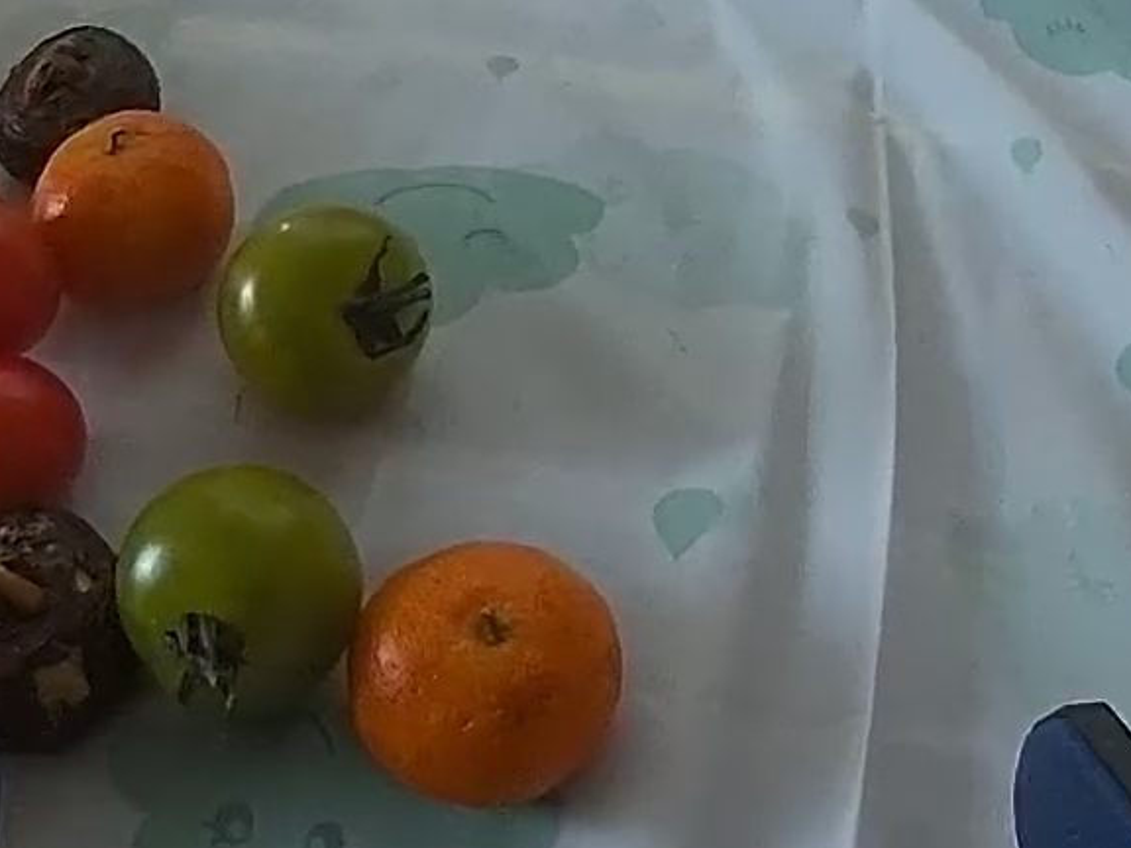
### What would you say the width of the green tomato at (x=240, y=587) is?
3.5 cm.

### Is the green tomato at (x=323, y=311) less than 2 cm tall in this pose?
No.

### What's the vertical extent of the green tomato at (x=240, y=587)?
3.3 cm.

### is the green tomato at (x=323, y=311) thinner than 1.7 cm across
No.

